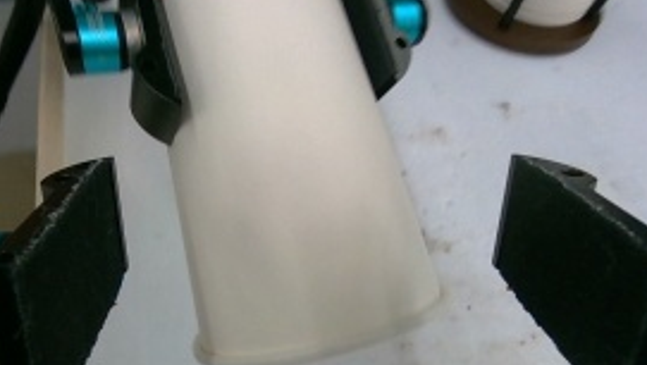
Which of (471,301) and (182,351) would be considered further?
(471,301)

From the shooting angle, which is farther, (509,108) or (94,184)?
(509,108)

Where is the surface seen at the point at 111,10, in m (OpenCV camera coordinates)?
(-0.053, -0.043, 0.126)

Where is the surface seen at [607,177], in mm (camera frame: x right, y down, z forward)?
(158, -2, 309)

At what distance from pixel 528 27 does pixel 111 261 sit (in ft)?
1.108

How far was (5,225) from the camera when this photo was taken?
337 mm

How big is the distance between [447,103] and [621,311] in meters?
0.261

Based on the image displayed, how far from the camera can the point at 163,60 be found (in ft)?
0.395

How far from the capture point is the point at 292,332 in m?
0.109

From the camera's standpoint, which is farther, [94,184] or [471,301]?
[471,301]

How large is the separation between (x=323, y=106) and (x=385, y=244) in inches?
1.38

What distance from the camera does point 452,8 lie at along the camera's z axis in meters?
0.382

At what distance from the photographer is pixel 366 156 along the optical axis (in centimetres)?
12.4

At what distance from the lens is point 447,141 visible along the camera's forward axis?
310mm

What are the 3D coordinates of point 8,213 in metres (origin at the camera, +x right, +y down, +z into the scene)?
(-0.220, 0.021, 0.341)

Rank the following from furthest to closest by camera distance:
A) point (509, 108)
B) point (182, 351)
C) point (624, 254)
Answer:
point (509, 108), point (182, 351), point (624, 254)

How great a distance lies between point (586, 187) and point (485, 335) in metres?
0.163

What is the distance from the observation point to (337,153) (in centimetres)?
12.0

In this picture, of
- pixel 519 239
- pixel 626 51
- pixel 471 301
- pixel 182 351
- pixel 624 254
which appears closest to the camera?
pixel 624 254

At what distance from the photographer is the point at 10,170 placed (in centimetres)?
35.7

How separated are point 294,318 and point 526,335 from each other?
17.1 cm

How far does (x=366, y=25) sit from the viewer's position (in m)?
0.158

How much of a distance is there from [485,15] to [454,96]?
0.245ft
